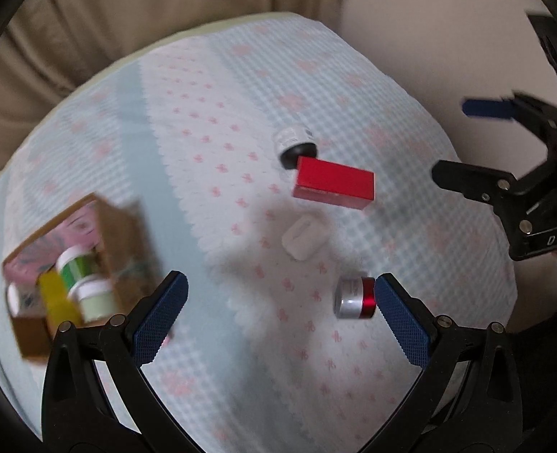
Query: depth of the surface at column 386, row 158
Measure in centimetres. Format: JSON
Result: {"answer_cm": 31.8}
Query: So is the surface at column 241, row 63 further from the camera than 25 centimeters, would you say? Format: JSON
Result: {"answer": true}
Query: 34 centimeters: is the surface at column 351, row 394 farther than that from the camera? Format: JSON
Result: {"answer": false}
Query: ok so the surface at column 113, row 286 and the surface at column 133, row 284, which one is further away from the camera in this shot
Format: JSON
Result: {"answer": "surface at column 133, row 284"}
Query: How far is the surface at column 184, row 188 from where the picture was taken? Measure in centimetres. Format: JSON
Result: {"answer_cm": 28.8}
